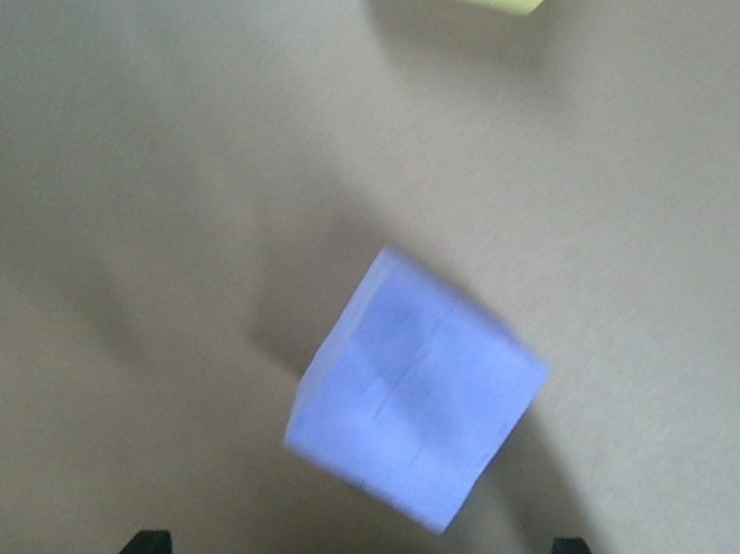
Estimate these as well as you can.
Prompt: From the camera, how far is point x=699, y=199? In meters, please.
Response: It's about 0.239 m away.

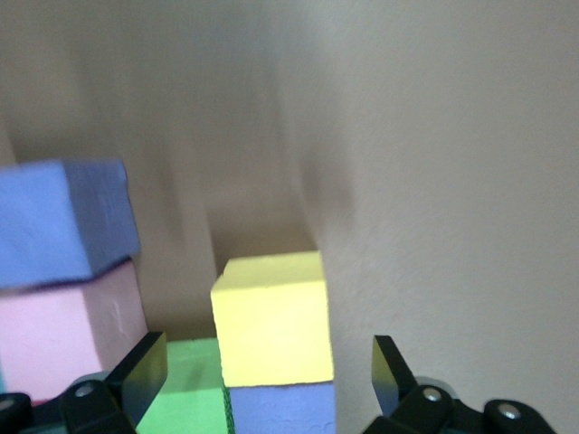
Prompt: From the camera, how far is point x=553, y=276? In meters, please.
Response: It's about 0.237 m away.

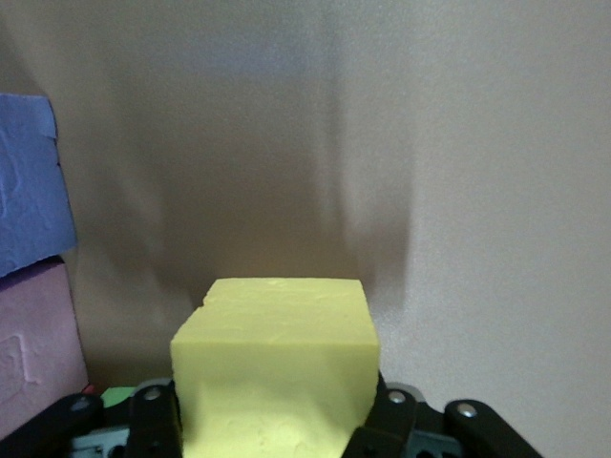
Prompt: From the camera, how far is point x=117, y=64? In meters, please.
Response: It's about 0.143 m away.

